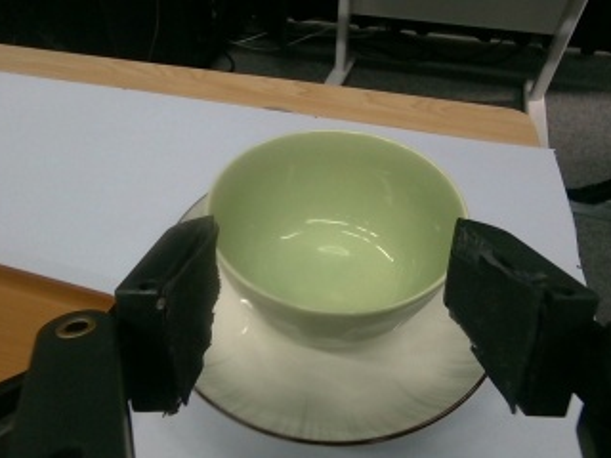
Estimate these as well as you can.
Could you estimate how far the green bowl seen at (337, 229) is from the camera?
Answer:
roughly 25.6cm
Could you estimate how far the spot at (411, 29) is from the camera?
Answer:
roughly 193.0cm
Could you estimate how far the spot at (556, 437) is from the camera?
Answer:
roughly 19.4cm
